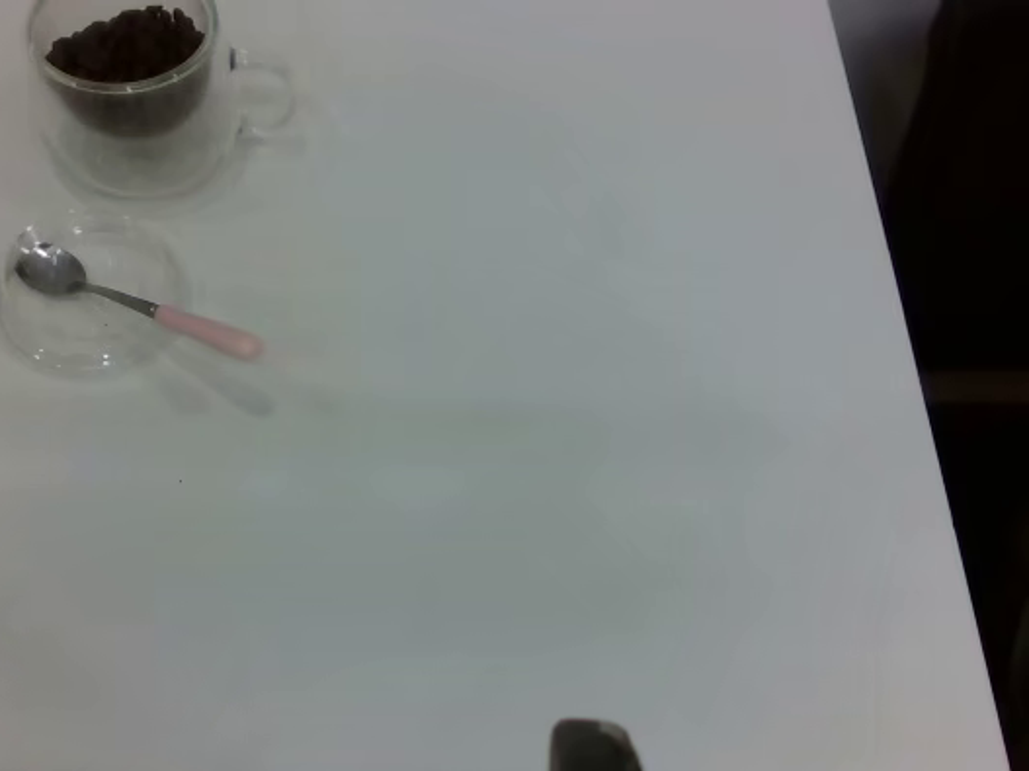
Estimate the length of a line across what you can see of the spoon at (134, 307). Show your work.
Physical size: about 12.1 cm
Opposite edges: (21, 256), (249, 359)
Size in the image = sqrt((249 - 21)^2 + (359 - 256)^2) = 250 px
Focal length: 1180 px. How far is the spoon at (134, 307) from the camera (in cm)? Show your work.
Distance from the camera = focal length * physical size / size in the image = 1180 * 12.1 / 250 = 57.1 cm
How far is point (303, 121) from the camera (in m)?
0.626
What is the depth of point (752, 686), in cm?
48.5
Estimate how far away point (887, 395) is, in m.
0.557
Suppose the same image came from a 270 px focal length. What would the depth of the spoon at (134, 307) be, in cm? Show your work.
Distance from the camera = focal length * physical size / size in the image = 270 * 12.1 / 250 = 13.1 cm
